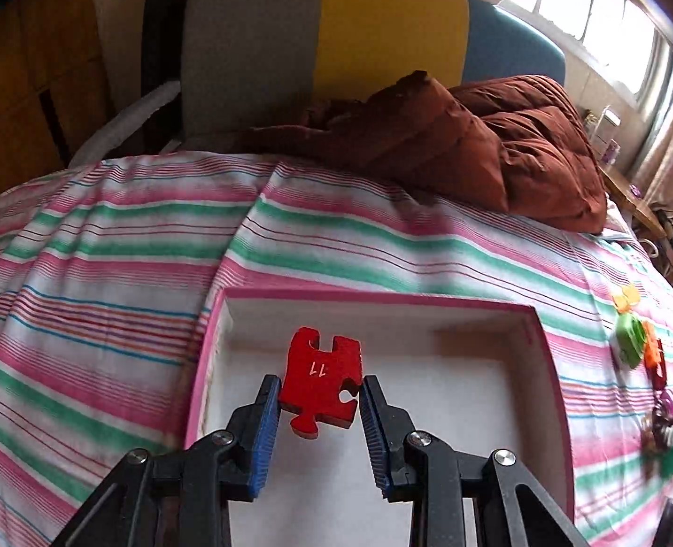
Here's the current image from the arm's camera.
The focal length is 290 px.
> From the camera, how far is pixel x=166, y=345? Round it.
I'd say 14 cm.
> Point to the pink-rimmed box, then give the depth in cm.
x=521, y=371, 15 cm
